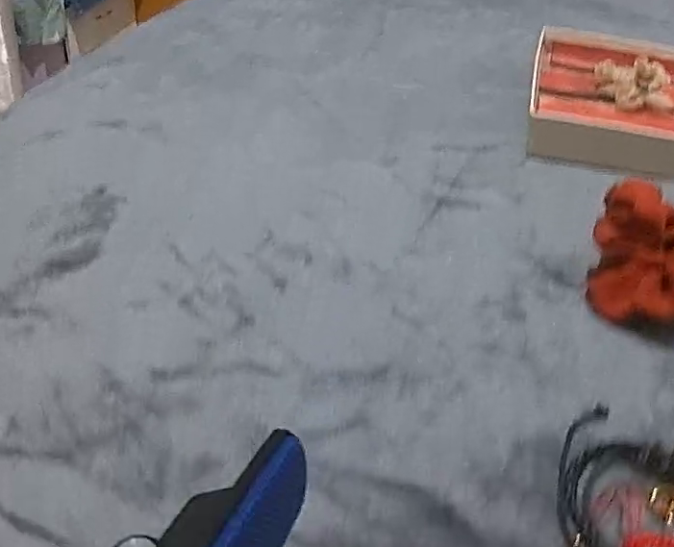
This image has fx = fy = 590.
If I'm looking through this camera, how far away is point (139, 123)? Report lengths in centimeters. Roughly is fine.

Looks like 47 centimeters.

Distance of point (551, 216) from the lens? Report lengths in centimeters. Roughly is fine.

About 33 centimeters from the camera.

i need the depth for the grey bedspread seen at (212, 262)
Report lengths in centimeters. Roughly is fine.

I'd say 32 centimeters.

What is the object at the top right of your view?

It is a box with a pinkish-red inside and a pale, ruffled item in it.

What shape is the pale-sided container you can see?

It is rectangular.

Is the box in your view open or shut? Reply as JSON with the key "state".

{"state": "open"}

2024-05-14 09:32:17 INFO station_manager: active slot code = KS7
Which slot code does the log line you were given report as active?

KS7

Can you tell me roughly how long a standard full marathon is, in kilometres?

About 42.2 kilometres

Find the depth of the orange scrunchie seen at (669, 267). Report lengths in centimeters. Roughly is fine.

Roughly 23 centimeters from the viewpoint.

